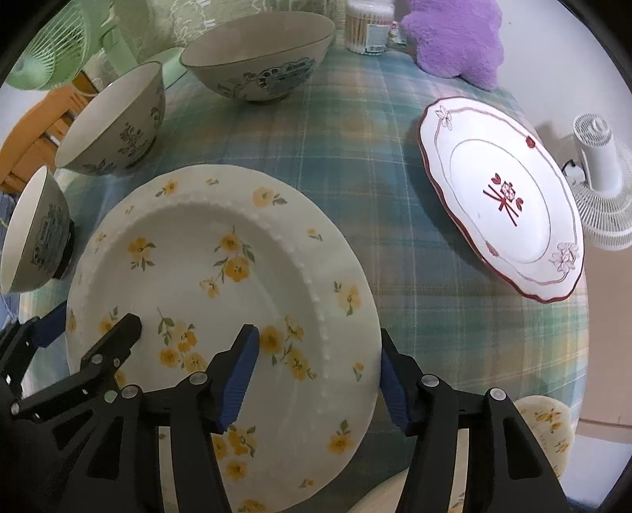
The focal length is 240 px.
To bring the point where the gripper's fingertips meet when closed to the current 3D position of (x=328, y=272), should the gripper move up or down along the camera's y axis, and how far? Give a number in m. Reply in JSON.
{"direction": "up", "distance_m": 0.036}

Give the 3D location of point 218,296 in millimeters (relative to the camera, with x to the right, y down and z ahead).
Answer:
(-54, 15, 129)

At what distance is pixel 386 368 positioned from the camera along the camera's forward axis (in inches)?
3.53

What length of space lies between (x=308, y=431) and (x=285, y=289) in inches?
2.70

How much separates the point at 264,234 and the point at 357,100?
0.537 ft

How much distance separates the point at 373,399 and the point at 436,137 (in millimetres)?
161

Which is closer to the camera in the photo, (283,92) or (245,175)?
(245,175)

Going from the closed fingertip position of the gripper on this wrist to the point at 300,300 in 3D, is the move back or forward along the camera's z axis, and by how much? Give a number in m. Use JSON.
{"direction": "back", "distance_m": 0.020}

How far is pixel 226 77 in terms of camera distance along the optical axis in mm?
119

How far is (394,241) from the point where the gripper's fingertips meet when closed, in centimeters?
7.4

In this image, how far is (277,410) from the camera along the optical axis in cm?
11.0

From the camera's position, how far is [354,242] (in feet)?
0.47

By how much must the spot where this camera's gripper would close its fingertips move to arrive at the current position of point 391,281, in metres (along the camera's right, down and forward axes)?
(0.044, -0.030, 0.009)

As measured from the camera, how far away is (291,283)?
4.38 inches

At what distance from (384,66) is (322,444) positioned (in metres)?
0.34

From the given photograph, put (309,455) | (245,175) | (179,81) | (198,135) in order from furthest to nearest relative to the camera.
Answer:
(179,81) → (198,135) → (245,175) → (309,455)

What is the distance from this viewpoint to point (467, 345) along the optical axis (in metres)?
0.13

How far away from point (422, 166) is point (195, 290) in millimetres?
177

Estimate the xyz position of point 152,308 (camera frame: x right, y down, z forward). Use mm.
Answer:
(-103, 24, 129)

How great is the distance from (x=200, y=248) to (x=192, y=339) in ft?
0.17

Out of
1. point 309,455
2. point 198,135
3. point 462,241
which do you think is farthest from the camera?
point 198,135

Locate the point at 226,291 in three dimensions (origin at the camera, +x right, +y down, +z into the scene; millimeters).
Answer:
(-49, 12, 129)

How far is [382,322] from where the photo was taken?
132 mm

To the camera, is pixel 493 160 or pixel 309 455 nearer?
pixel 309 455

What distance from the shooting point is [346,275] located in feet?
0.34

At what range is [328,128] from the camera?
0.17 meters

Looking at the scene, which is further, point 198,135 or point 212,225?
point 198,135
